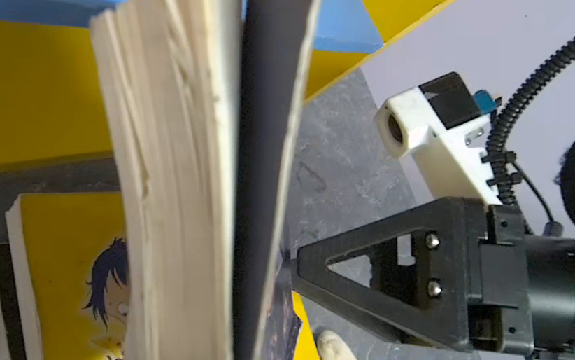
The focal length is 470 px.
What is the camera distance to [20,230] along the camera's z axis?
0.703 feet

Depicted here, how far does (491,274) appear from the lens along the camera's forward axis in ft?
0.753

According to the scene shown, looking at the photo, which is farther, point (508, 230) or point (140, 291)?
point (508, 230)

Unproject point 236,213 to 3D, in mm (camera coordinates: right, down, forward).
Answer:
(-9, 5, 79)

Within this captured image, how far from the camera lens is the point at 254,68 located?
0.267 feet

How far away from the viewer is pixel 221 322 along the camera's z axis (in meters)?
0.073

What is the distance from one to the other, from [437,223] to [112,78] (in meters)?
0.186

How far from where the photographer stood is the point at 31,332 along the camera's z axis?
20.8 centimetres

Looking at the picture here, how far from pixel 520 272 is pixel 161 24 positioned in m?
0.203

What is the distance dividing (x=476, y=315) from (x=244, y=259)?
18.6 centimetres

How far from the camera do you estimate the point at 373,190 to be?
62.2cm

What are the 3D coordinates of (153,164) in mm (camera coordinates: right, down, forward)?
(-23, -2, 78)

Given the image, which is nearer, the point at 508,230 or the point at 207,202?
the point at 207,202

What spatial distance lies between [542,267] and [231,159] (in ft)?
0.700

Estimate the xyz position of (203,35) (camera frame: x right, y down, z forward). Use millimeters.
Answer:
(-14, -21, 74)

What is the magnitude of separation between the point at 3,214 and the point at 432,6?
0.310m

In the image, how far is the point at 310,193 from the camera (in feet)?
1.668

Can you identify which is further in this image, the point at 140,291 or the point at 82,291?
the point at 82,291

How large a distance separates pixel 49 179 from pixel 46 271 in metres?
0.081

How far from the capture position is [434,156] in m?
0.277

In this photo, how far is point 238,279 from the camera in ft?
0.254
